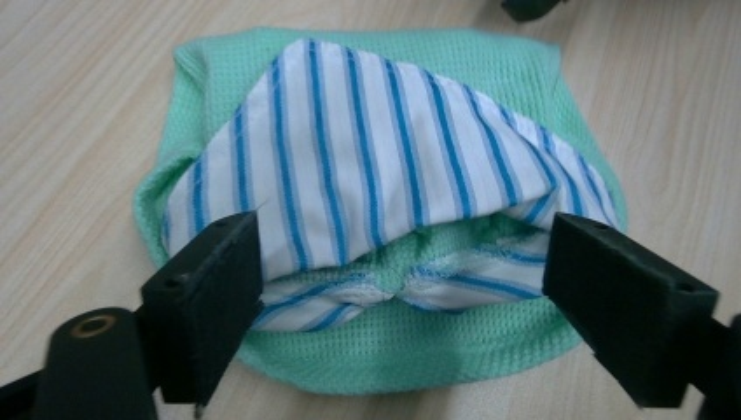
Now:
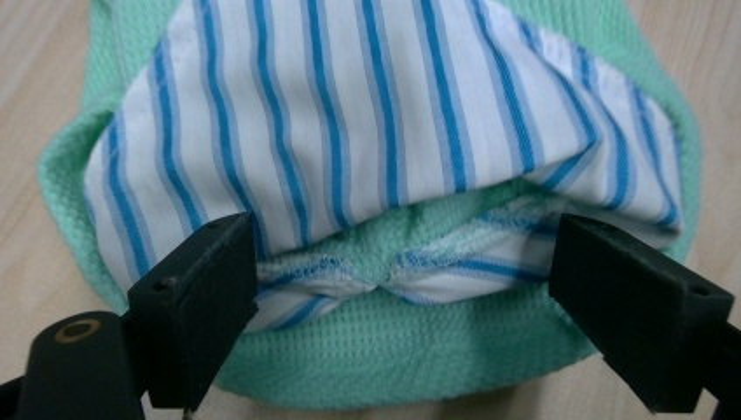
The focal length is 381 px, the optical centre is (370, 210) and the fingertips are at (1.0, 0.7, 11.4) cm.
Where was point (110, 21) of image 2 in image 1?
[201, 91]
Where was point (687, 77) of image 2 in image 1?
[622, 161]
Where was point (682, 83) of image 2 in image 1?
[618, 165]
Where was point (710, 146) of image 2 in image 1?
[637, 213]
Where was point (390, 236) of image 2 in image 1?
[405, 256]
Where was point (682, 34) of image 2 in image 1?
[618, 129]
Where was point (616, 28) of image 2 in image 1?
[570, 122]
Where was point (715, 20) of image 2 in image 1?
[640, 122]
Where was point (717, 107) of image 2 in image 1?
[642, 185]
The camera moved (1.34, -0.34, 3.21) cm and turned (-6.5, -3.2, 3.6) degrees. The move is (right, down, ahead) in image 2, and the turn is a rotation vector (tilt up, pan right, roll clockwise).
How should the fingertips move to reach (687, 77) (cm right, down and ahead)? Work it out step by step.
In image 1: (622, 161)
Lens distortion: small
Without the rotation = (622, 161) rotated by (6.5, 3.2, -3.6) degrees = (655, 96)
Parallax in x = 655 - 687 = -32 px
Pixels from centre = 655 - 370 = 285 px
Depth = (focal length * move right - pixels from centre * move ahead) / parallax = (381 * 1.34 - 285 * 3.21) / (-32) = (510.54 - 914.85) / (-32) = -404.31 / (-32) = 12.6 cm
Right of the camera = (x - centre x) * depth / focal length = (687 - 370) * 12.6 / 381 = 10.5 cm
Down from the camera = (y - centre y) * depth / focal length = (77 - 210) * 12.6 / 381 = -4.4 cm
From the fingertips = (right, down, depth) - fingertips = (10.5, -4.4, 12.6) - (1.0, 0.7, 11.4) = (9.5, -5.1, 1.2) cm
Between the fingers? no
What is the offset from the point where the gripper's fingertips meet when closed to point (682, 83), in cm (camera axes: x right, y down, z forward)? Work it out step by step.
In image 1: (618, 165)
Lens distortion: small
Without the rotation = (618, 165) rotated by (6.5, 3.2, -3.6) degrees = (651, 100)
Parallax in x = 651 - 682 = -31 px
Pixels from centre = 651 - 370 = 281 px
Depth = (focal length * move right - pixels from centre * move ahead) / parallax = (381 * 1.34 - 281 * 3.21) / (-31) = (510.54 - 902.01) / (-31) = -391.47 / (-31) = 12.6 cm
Right of the camera = (x - centre x) * depth / focal length = (682 - 370) * 12.6 / 381 = 10.3 cm
Down from the camera = (y - centre y) * depth / focal length = (83 - 210) * 12.6 / 381 = -4.2 cm
From the fingertips = (right, down, depth) - fingertips = (10.3, -4.2, 12.6) - (1.0, 0.7, 11.4) = (9.3, -4.9, 1.2) cm
Between the fingers? no
